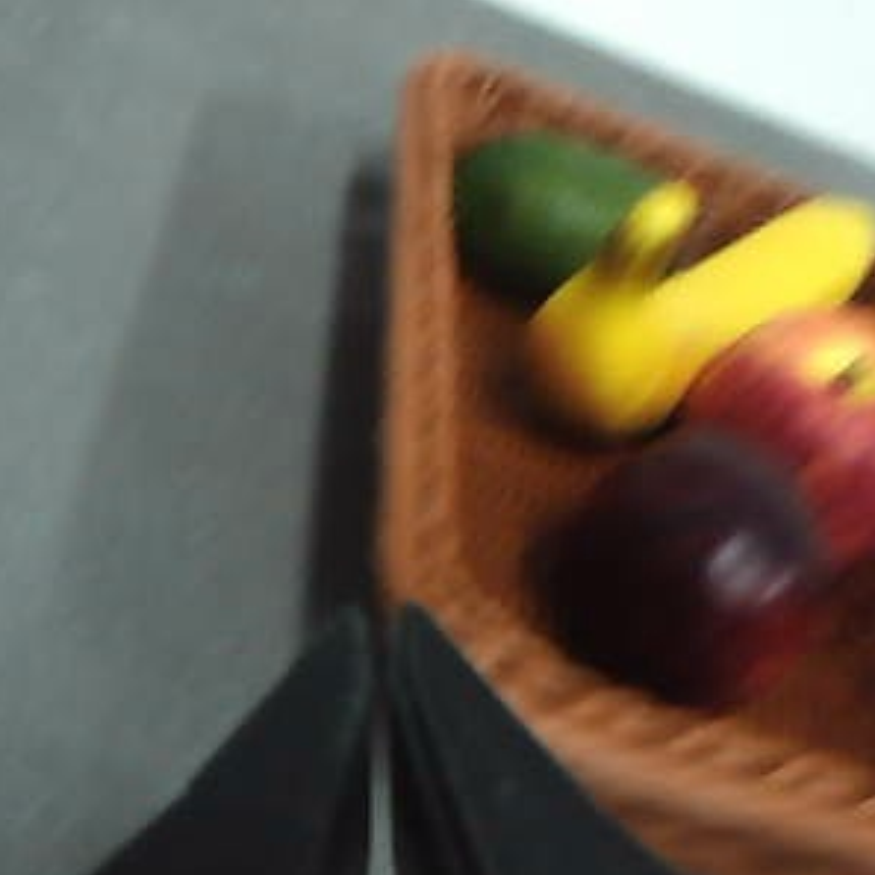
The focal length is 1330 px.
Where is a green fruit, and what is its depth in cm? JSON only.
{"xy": [540, 198], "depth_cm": 43.3}
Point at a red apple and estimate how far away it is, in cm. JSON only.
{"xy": [835, 390], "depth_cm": 36.3}
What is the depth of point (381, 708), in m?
0.231
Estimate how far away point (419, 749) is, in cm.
9.6
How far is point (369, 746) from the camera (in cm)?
10.8
